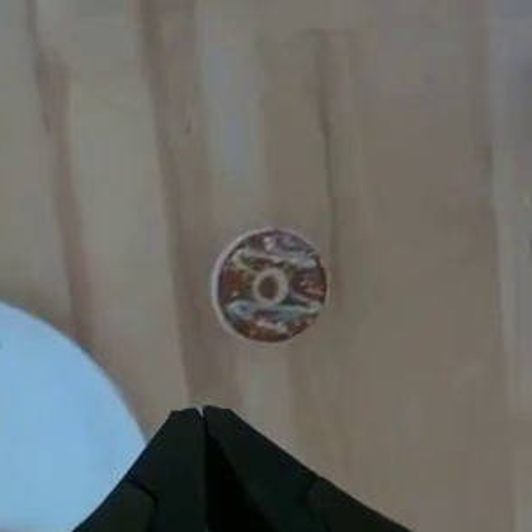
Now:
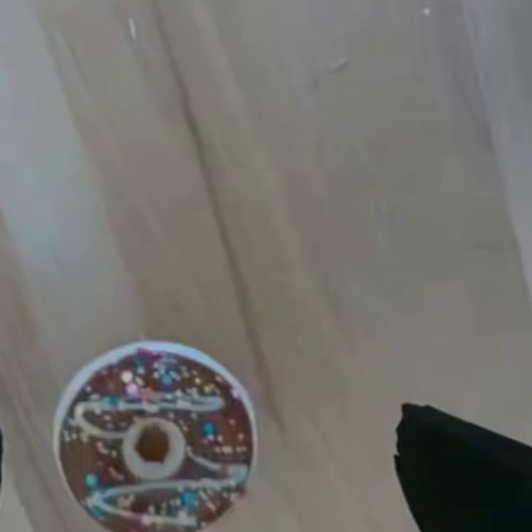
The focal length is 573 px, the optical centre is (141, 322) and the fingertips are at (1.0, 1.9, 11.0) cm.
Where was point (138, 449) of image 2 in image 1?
[260, 286]
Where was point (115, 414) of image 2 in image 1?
[257, 259]
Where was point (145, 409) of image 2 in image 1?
[273, 260]
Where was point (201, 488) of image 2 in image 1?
[294, 311]
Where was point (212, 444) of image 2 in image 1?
[304, 287]
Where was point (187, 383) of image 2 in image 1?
[298, 249]
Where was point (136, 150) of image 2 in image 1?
[290, 121]
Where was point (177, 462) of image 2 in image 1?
[282, 296]
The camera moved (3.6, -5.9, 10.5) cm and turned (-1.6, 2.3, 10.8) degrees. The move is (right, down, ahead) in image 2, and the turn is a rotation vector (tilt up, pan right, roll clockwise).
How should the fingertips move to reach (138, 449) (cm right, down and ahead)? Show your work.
Match in image 1: (260, 286)
Lens distortion: small
Corrected for the turn = (260, 286) rotated by (1.6, -2.3, -10.8) degrees = (226, 251)
Parallax in y = 251 - 449 = -198 px
Pixels from centre = 251 - 322 = -71 px
Depth = (focal length × move down - pixels from centre × move ahead) / parallax = (573 × (-5.9) - (-71) × 10.5) / (-198) = (-3380.7 - (-745.5)) / (-198) = -2635.2 / (-198) = 13.3 cm
Right of the camera = (x - centre x) × depth / focal length = (138 - 141) × 13.3 / 573 = -0.1 cm
Down from the camera = (y - centre y) × depth / focal length = (449 - 322) × 13.3 / 573 = 2.9 cm
Offset = (right, down, depth) - fingertips = (-0.1, 2.9, 13.3) - (1.0, 1.9, 11.0) = (-1.1, 1.0, 2.3) cm
Would the fingertips close on that exact spot? no
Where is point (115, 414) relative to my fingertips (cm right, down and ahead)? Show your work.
Match in image 1: (257, 259)
Lens distortion: small
Corrected for the turn = (257, 259) rotated by (1.6, -2.3, -10.8) degrees = (219, 225)
Parallax in y = 225 - 414 = -189 px
Pixels from centre = 225 - 322 = -97 px
Depth = (focal length × move down - pixels from centre × move ahead) / parallax = (573 × (-5.9) - (-97) × 10.5) / (-189) = (-3380.7 - (-1018.5)) / (-189) = -2362.2 / (-189) = 12.5 cm
Right of the camera = (x - centre x) × depth / focal length = (115 - 141) × 12.5 / 573 = -0.6 cm
Down from the camera = (y - centre y) × depth / focal length = (414 - 322) × 12.5 / 573 = 2.0 cm
Offset = (right, down, depth) - fingertips = (-0.6, 2.0, 12.5) - (1.0, 1.9, 11.0) = (-1.6, 0.1, 1.5) cm
Would the fingertips close on that exact spot? maybe
